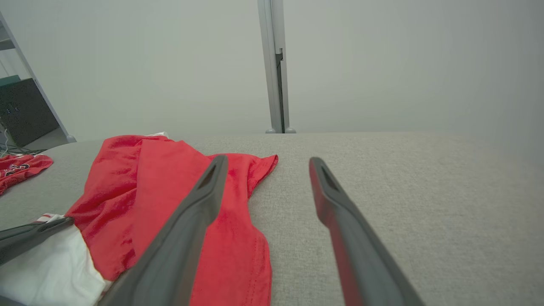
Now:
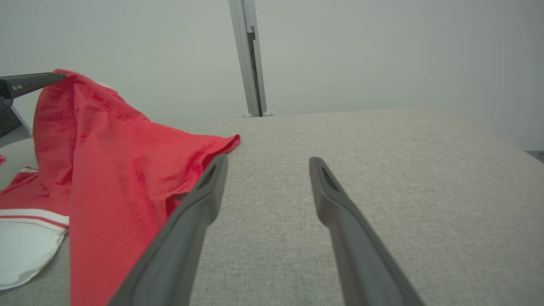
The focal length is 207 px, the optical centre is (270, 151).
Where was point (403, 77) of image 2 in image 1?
[427, 99]
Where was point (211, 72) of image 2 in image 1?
[239, 89]
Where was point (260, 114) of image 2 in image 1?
[283, 130]
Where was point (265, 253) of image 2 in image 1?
[302, 264]
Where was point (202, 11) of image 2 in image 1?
[235, 34]
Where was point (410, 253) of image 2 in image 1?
[441, 274]
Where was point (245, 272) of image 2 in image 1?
[284, 280]
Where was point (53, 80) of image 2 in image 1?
moved
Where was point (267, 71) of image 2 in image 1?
[292, 90]
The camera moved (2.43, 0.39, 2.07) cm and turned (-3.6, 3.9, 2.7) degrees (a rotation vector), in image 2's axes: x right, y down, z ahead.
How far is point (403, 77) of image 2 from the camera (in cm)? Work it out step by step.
In image 1: (427, 99)
Lens distortion: small
Without the rotation = (427, 99) rotated by (3.6, -3.9, -2.7) degrees = (406, 81)
Parallax in y = 81 − 77 = 4 px, too small to triangulate
Depth by eye ≈ 58.5 cm
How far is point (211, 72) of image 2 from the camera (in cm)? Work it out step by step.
In image 1: (239, 89)
Lens distortion: small
Without the rotation = (239, 89) rotated by (3.6, -3.9, -2.7) degrees = (220, 76)
Parallax in x = 220 − 211 = 9 px, too small to triangulate
Depth by eye ≈ 63.1 cm
